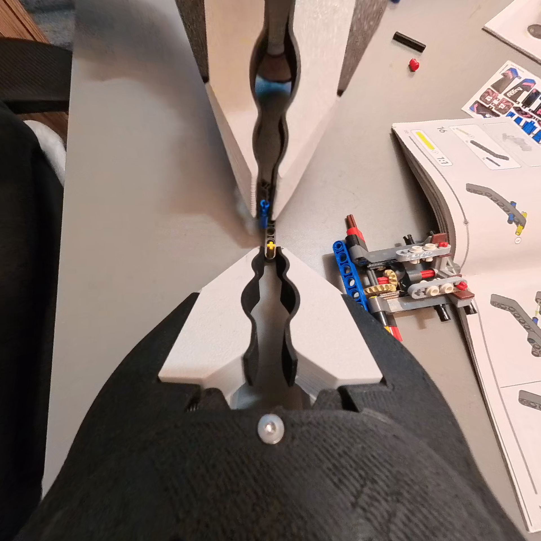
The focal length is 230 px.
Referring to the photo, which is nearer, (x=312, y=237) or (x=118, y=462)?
(x=118, y=462)

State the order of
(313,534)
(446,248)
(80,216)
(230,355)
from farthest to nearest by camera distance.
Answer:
1. (80,216)
2. (446,248)
3. (230,355)
4. (313,534)

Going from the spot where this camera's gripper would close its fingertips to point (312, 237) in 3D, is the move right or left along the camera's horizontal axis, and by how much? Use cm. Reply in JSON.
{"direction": "right", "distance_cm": 2.9}

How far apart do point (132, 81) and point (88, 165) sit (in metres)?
0.087

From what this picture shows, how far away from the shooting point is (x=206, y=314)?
0.276 ft

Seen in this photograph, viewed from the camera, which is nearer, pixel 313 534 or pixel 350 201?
pixel 313 534

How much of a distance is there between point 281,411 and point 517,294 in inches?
7.19

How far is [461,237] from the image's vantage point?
0.141 metres

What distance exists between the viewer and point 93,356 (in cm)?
13.5

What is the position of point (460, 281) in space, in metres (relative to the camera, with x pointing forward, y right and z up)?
(0.126, 0.105, -0.006)

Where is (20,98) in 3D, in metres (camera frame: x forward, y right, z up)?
(0.229, -0.252, 0.173)

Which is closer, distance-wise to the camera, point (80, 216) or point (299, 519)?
point (299, 519)

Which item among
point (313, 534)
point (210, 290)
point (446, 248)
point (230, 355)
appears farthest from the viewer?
point (446, 248)

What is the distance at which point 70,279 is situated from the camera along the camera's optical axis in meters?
0.147

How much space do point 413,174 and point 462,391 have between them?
15.2 cm

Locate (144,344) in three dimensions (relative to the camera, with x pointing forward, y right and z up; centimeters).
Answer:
(7.3, -4.0, -2.4)

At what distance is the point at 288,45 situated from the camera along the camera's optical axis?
0.342 ft

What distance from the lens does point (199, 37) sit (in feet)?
0.317

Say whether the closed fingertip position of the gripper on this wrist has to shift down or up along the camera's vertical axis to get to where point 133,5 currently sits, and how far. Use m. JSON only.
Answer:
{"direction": "up", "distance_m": 0.240}

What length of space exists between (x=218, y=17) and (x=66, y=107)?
0.841 feet

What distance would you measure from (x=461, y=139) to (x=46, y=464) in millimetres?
338

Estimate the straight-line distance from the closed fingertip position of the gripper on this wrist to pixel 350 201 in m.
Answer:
0.072

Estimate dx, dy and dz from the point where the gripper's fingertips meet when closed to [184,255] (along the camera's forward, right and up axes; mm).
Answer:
(1, -58, -5)

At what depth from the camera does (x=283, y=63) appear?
0.477 feet

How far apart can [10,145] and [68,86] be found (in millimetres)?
135

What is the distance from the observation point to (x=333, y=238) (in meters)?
0.160

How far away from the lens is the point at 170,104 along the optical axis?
0.188 meters
